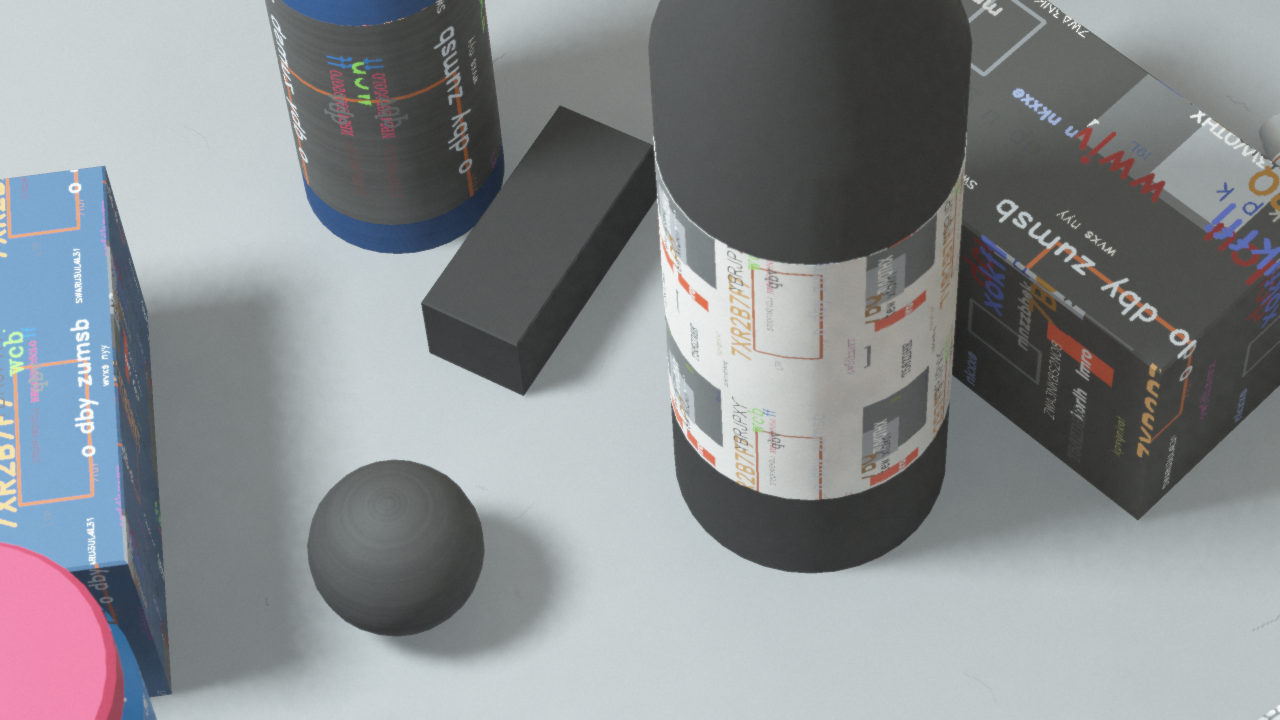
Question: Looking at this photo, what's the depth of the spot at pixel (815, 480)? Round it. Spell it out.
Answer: ninety-one centimetres

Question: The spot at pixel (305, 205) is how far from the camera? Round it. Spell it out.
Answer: one hundred three centimetres

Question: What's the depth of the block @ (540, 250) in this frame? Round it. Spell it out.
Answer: ninety-eight centimetres

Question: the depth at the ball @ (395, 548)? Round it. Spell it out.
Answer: ninety-one centimetres

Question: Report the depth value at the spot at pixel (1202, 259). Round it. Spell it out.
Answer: ninety-one centimetres

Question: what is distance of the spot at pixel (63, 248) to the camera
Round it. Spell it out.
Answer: ninety-three centimetres

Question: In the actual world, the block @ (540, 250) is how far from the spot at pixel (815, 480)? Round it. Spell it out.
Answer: twelve centimetres

